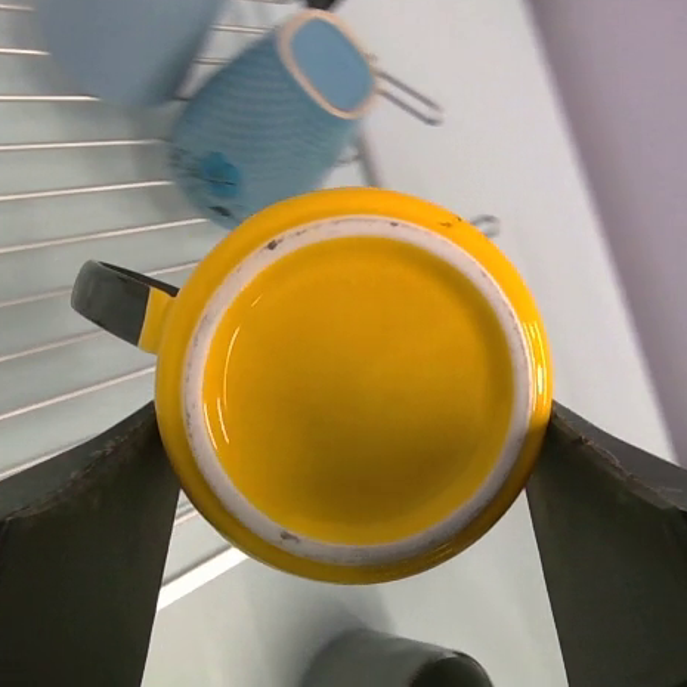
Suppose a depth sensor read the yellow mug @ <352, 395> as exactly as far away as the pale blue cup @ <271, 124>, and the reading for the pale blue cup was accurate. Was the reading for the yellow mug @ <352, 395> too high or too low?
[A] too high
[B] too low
[A]
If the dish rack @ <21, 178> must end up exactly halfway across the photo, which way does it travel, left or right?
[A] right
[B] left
[A]
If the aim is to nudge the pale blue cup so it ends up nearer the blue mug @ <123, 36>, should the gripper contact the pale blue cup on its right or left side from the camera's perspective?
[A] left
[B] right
[B]
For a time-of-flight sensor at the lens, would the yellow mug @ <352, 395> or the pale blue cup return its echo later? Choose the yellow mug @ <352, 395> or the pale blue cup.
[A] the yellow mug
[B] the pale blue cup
[B]
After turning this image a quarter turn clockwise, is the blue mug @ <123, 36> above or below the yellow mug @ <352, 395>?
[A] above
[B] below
[A]
